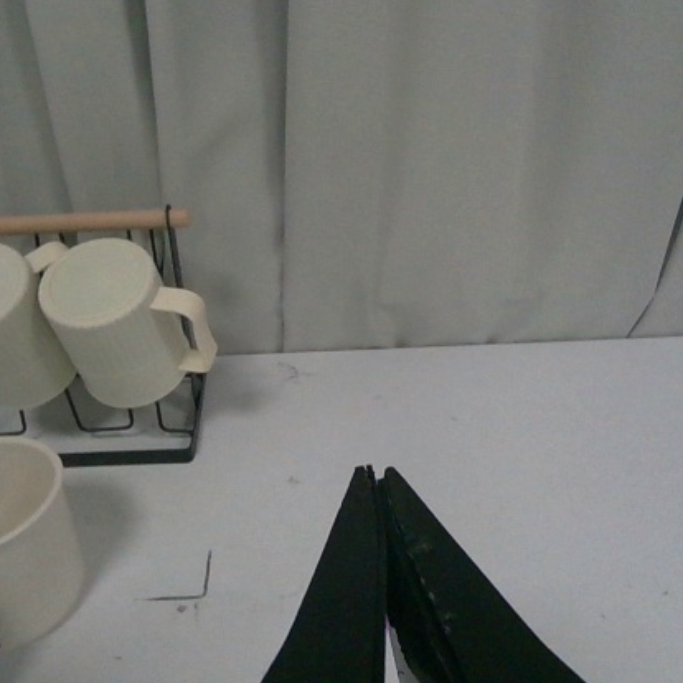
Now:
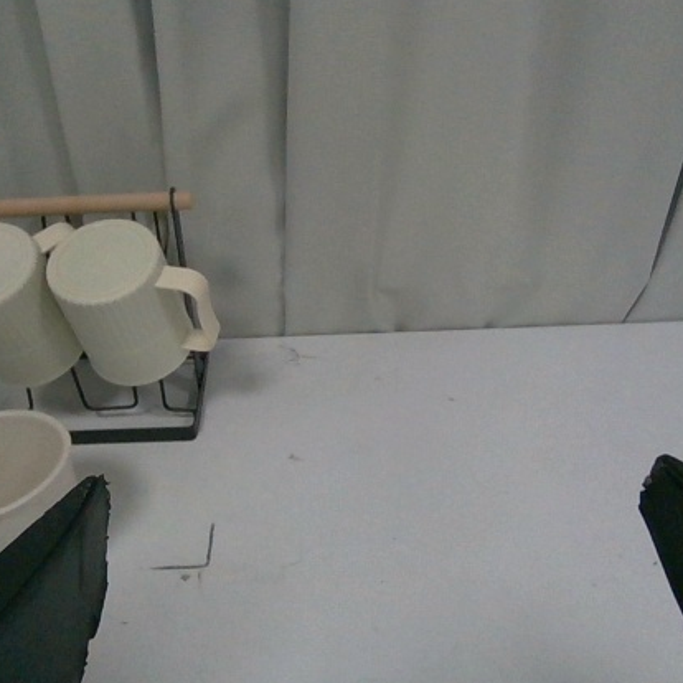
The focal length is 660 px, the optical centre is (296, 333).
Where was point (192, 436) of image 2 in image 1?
[188, 458]
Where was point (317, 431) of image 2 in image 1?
[317, 452]
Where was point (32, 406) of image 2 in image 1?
[25, 428]
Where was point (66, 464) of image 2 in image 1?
[58, 494]
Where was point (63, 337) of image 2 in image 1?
[56, 359]
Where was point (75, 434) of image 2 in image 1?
[68, 458]
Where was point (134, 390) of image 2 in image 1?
[129, 411]
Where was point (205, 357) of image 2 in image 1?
[202, 376]
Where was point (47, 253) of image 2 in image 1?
[39, 273]
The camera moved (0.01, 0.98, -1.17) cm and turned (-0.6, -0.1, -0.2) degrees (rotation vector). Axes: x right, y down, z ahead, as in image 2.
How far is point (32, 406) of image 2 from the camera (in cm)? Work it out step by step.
Same point in image 1: (25, 428)
Lens distortion: small
With the camera's turn undone = (25, 428) rotated by (0.6, 0.1, 0.2) degrees = (26, 420)
Parallax in y = 420 − 406 = 14 px
Pixels from centre = 420 − 333 = 87 px
Depth = (focal length × move down − pixels from centre × move ahead) ÷ parallax = (660 × 0.98 − 87 × (-1.17)) ÷ 14 = (646.8 − (-101.79)) ÷ 14 = 748.59 ÷ 14 = 53.5 cm
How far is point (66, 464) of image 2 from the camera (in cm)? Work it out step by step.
Same point in image 1: (58, 494)
Lens distortion: small
With the camera's turn undone = (58, 494) rotated by (0.6, 0.1, 0.2) degrees = (59, 486)
Parallax in y = 486 − 464 = 22 px
Pixels from centre = 486 − 333 = 153 px
Depth = (focal length × move down − pixels from centre × move ahead) ÷ parallax = (660 × 0.98 − 153 × (-1.17)) ÷ 22 = (646.8 − (-179.01)) ÷ 22 = 825.81 ÷ 22 = 37.5 cm
